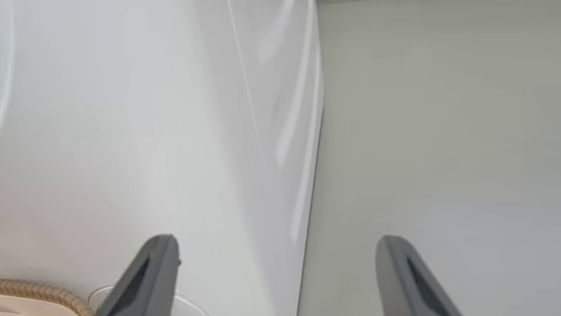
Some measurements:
Any idea how far the spot at pixel (369, 158) is from the washing machine at (67, 56) (centimeters)?
around 47.8 centimetres

camera to the washing machine at (67, 56) distance pls
(Unit: centimeters)
around 25.1 centimetres

If I'm looking through this camera, how far away is the spot at pixel (343, 32) (centimeters)?
around 94.2 centimetres

the spot at pixel (362, 70) vs the spot at pixel (3, 147), which is further away
the spot at pixel (362, 70)

What depth would a depth sensor at the camera report for the spot at pixel (310, 239) (centimeters)?
around 57.5 centimetres

Give me the depth of the spot at pixel (369, 158). (Unit: centimeters)
around 67.2 centimetres

